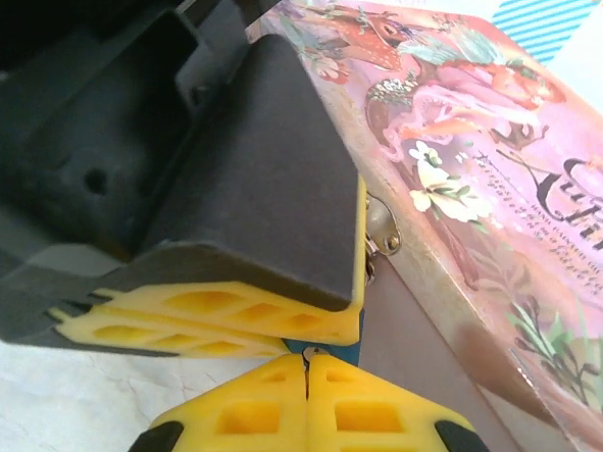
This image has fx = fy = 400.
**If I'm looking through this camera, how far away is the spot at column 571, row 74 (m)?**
0.445 m

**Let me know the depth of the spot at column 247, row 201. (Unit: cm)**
5.1 cm

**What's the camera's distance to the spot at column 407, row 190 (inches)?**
5.0 in

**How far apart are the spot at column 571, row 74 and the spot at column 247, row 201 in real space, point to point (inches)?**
20.8 in

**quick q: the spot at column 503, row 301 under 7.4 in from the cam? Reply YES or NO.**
YES

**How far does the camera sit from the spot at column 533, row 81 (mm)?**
208 mm

